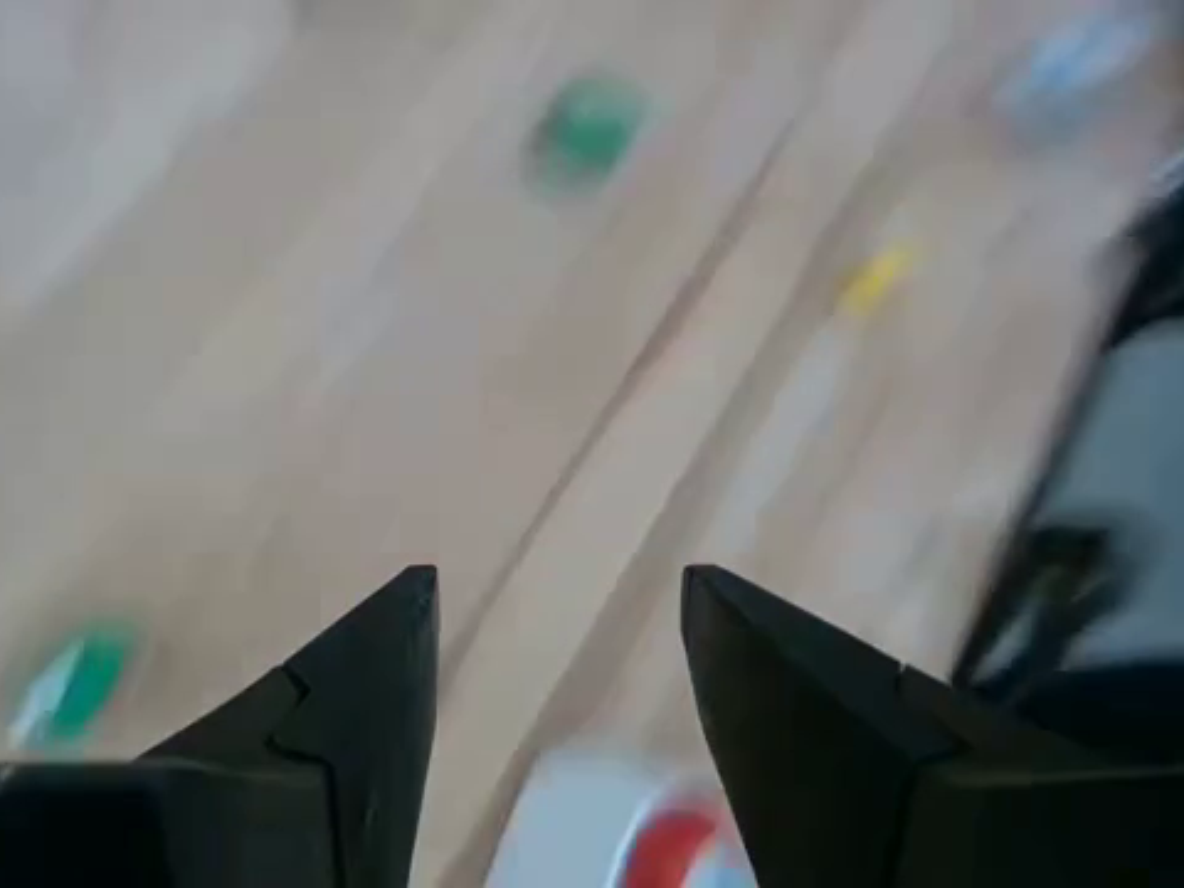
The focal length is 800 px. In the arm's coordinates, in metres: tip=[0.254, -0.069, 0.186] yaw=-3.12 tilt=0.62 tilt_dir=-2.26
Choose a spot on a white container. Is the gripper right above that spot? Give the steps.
White container: at (608, 834)
Spot straight below the gripper: (283, 561)
Error right in the picture ~ 0.127 m
Error up in the picture ~ -0.109 m
Picture right, in the arm's axes = (cos(yaw), sin(yaw)) = (cos(-3.12), sin(-3.12)) = (-1.000, -0.022)
Picture up, in the arm's axes = (-sin(yaw), cos(yaw)) = (0.022, -1.000)
Move = error right * picture right + error up * picture up = 0.127 * (-1.000, -0.022) + (-0.109) * (0.022, -1.000) = (-0.129, 0.106) m
Goal = tip + move = (0.254, -0.069) + (-0.129, 0.106) = (0.125, 0.037) m
Distance to move = sqrt((-0.129)**2 + 0.106**2) = 0.167 m
Lined up (within 0.02 m)? 0.167 >= 0.02, so no
